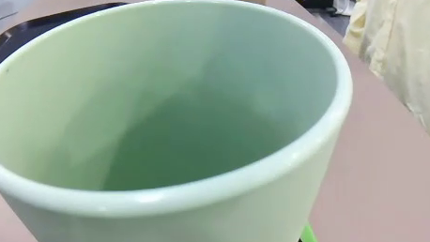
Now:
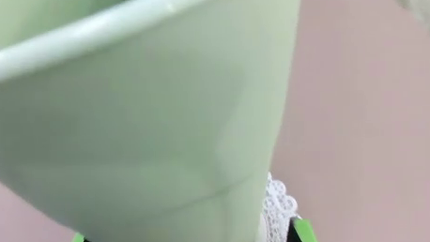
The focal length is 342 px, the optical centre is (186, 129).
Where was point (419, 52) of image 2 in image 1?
[415, 150]
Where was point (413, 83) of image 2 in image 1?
[408, 179]
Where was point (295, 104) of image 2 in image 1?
hidden
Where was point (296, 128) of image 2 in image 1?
hidden
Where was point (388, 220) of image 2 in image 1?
out of view
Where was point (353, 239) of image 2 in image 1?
out of view
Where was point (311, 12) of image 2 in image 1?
hidden
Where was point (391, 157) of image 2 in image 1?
out of view
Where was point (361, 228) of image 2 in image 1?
out of view
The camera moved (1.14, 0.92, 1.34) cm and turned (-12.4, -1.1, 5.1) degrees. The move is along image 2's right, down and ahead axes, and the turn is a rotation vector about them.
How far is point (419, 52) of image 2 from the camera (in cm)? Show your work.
In image 1: (415, 150)
Lens distortion: too large to triangulate
Estimated depth ≈ 23.1 cm
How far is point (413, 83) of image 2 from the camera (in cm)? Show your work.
In image 1: (408, 179)
Lens distortion: too large to triangulate
Estimated depth ≈ 21.4 cm
